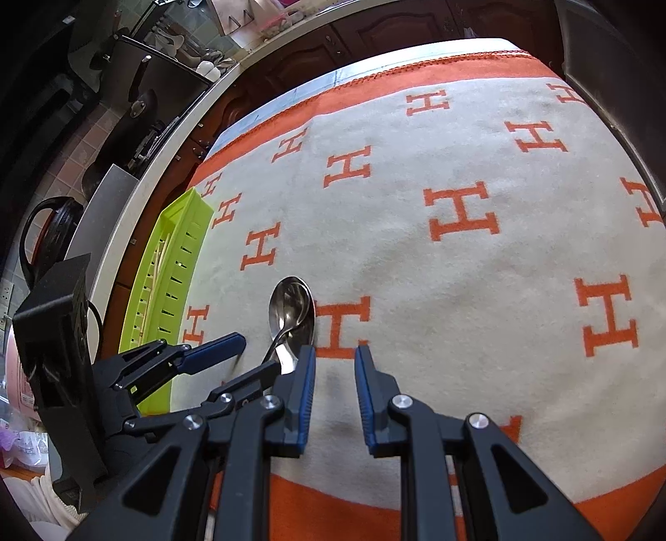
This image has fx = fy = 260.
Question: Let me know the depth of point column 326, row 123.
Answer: About 26.3 cm

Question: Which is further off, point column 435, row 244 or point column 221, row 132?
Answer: Point column 221, row 132

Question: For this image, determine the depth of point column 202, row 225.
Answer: About 30.3 cm

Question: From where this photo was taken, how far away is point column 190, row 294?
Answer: About 27.2 cm

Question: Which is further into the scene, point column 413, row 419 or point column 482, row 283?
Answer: Point column 482, row 283

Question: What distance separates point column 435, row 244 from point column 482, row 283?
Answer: About 3.9 cm

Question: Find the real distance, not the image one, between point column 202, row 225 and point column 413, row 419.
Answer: About 33.2 cm

